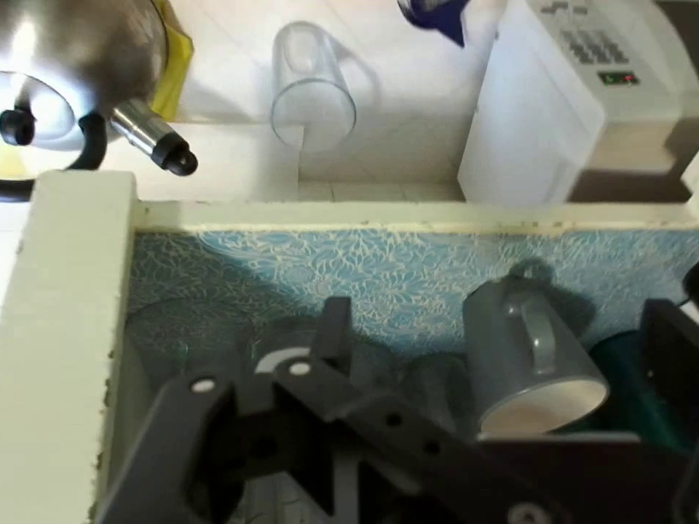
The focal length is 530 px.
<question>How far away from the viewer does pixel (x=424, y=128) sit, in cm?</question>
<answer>74.3 cm</answer>
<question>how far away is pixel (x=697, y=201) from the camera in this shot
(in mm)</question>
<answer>387 mm</answer>
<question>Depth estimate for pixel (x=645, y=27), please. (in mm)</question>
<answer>535 mm</answer>
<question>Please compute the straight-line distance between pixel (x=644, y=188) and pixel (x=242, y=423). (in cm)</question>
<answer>54.5 cm</answer>
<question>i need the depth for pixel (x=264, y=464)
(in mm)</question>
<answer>116 mm</answer>
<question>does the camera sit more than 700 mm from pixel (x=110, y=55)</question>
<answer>No</answer>
